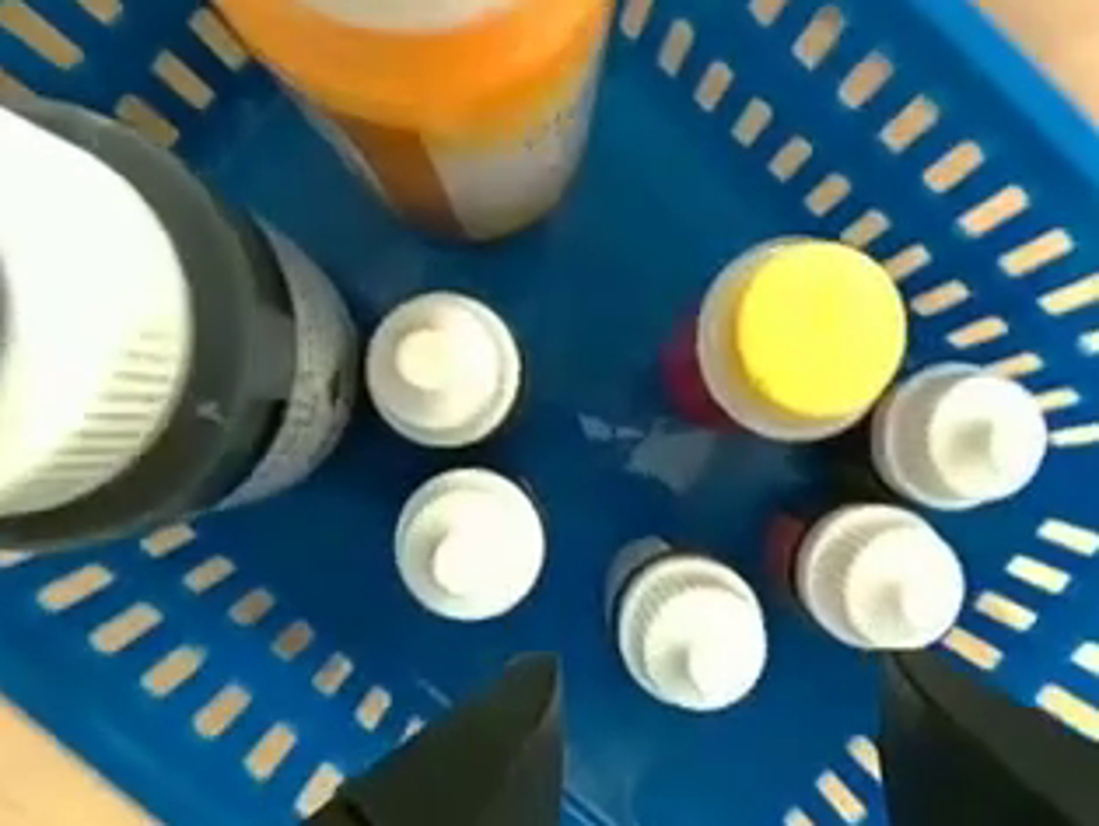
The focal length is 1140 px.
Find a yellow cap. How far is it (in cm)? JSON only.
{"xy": [820, 316], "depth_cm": 10.3}
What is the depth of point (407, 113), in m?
0.091
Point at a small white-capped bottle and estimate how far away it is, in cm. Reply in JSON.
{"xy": [470, 530], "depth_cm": 12.5}
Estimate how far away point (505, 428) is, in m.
0.164
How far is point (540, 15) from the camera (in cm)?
8.4
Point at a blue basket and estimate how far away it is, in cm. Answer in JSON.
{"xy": [827, 106], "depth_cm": 13.5}
